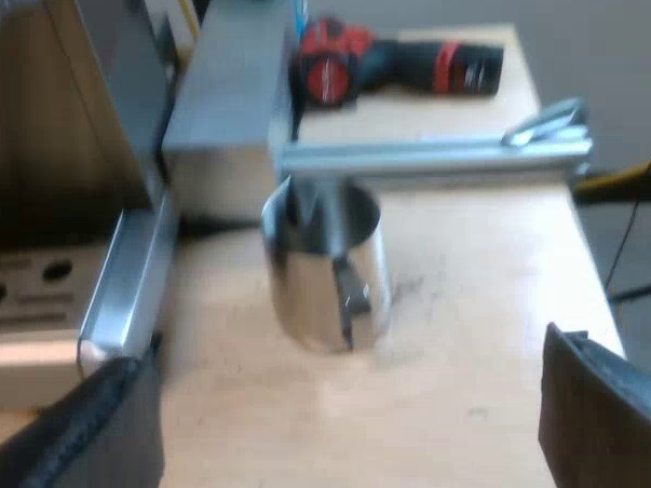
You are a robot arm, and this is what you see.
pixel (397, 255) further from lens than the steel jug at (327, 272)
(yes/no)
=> Yes.
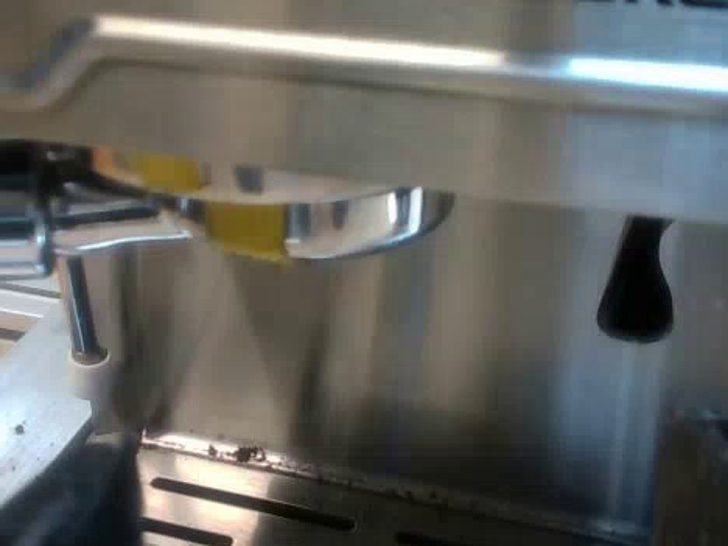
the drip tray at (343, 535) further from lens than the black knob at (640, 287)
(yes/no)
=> Yes.
